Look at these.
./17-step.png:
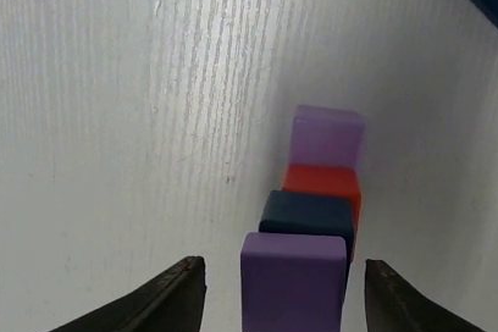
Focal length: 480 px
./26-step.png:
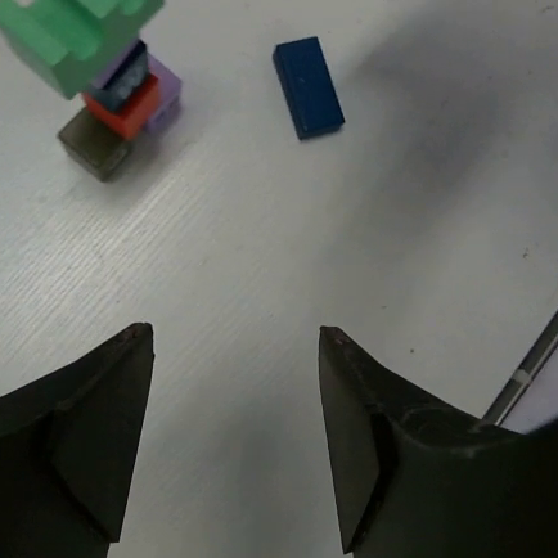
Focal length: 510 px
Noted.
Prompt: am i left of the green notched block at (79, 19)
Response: no

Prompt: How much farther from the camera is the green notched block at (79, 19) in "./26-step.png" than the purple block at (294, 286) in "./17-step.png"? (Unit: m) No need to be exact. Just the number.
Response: 0.04

